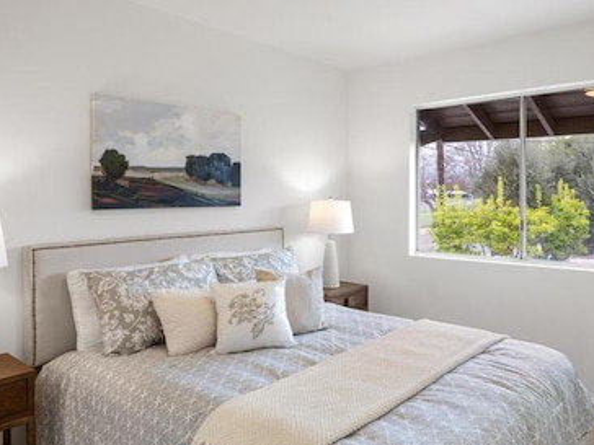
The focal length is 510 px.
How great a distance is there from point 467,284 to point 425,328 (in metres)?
1.36

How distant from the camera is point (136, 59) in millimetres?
3201

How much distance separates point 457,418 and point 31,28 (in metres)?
2.73

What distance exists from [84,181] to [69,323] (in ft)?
2.52

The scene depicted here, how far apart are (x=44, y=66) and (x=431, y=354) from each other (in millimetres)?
2424

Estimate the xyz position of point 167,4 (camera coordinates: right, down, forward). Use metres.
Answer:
(-0.73, -1.28, 3.16)

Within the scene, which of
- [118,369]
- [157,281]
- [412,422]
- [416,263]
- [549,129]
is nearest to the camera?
[412,422]

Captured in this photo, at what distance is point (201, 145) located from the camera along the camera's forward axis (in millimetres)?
3487

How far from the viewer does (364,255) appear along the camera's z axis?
4.46 m

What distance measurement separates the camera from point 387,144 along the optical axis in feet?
14.0

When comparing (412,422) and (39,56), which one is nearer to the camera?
(412,422)

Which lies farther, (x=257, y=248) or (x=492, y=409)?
(x=257, y=248)

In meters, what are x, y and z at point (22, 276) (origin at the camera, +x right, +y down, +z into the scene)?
(-1.34, 0.27, 2.78)

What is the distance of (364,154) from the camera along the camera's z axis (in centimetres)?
442

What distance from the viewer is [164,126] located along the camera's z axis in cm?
330

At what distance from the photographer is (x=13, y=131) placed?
279 cm

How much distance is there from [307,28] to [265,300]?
75.5 inches

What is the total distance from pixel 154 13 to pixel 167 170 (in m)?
0.94

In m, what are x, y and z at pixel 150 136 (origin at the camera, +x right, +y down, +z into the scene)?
(-0.85, -0.52, 3.25)

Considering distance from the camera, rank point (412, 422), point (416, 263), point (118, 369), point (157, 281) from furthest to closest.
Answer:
point (416, 263) > point (157, 281) > point (118, 369) > point (412, 422)

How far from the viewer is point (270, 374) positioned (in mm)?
2173

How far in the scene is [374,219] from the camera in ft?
14.3

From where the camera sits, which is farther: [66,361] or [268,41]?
[268,41]
